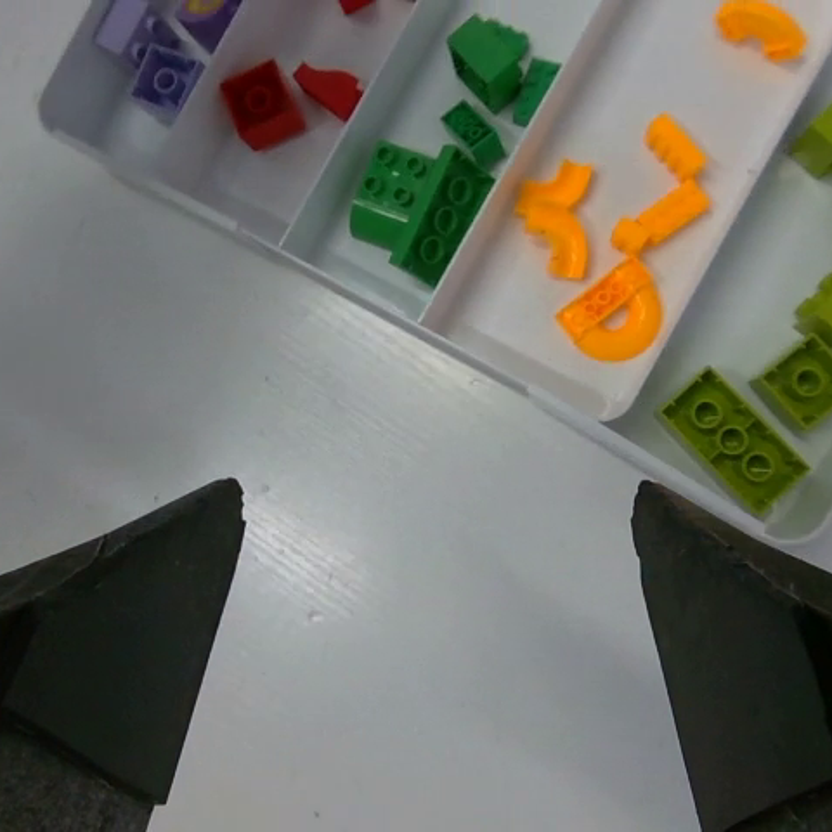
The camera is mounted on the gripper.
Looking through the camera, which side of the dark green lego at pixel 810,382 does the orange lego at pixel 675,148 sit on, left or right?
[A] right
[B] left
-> [B]
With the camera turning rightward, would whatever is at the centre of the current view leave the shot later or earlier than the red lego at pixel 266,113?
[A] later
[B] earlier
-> [A]
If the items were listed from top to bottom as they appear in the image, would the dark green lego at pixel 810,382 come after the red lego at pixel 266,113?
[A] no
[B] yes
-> [B]
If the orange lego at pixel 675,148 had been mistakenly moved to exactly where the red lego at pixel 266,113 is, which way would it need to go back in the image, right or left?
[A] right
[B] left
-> [A]
